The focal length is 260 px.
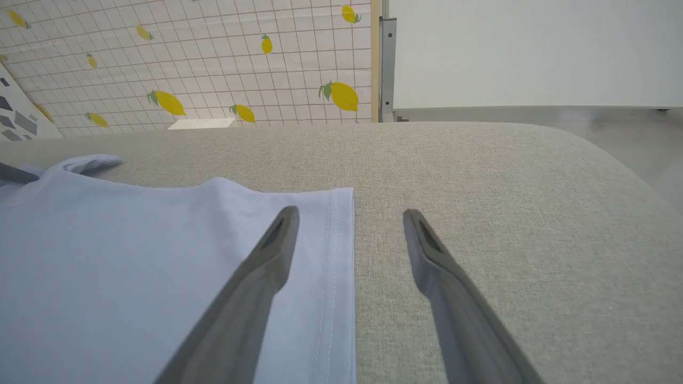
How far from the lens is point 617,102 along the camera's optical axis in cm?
79.9

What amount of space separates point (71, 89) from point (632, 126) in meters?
1.859

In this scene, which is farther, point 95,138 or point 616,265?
point 95,138

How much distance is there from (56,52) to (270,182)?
0.993m

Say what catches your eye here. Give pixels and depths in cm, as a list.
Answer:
- garment (134, 256): 18.6 cm
- lemon-patterned wall (213, 59): 69.6 cm

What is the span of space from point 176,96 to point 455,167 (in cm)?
84.4

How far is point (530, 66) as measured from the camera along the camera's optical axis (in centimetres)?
77.0

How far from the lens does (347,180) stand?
238mm

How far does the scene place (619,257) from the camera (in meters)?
0.170

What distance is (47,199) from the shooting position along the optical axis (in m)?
0.232

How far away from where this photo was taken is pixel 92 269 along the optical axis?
0.179m

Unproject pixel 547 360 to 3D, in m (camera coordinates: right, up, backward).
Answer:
(0.107, -0.088, -0.130)

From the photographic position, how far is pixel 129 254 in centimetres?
18.7

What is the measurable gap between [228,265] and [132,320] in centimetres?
6.1

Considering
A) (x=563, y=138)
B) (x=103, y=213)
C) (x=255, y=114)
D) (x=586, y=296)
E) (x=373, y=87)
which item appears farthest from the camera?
(x=255, y=114)

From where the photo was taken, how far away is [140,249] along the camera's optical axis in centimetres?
19.1

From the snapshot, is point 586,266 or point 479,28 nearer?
point 586,266

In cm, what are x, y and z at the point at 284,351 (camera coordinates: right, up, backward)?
(-2.9, -8.5, -13.8)
